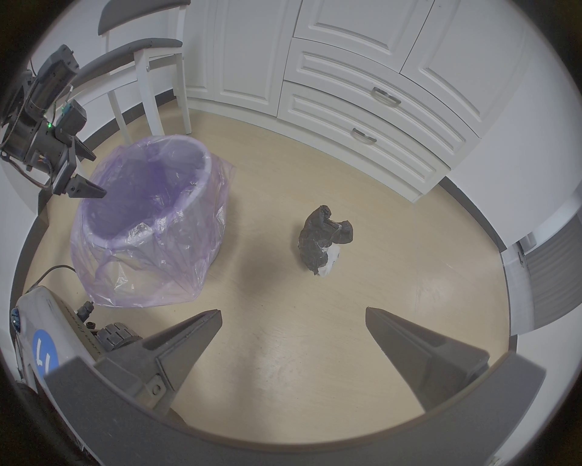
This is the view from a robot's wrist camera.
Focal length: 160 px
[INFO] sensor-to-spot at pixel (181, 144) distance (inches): 8.7
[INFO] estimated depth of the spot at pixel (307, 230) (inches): 12.8
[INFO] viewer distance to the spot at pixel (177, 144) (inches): 8.8
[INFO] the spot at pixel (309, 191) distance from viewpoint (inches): 21.8
